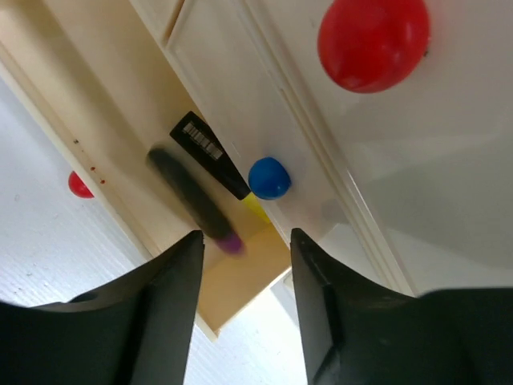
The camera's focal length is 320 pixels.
Interpolating halfway from the blue knob at 268,177 toward the red knob at 373,40, is the new point to the right or left of where you started? Return JSON.
Answer: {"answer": "right"}
After img = np.fliplr(img), which side of the blue knob at 268,177 is the red knob at 373,40 on, left or right? Return JSON.
Answer: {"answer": "left"}
Does the red knob at 373,40 fall short of being as close to the camera as the blue knob at 268,177? Return JSON.
Answer: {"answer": "no"}
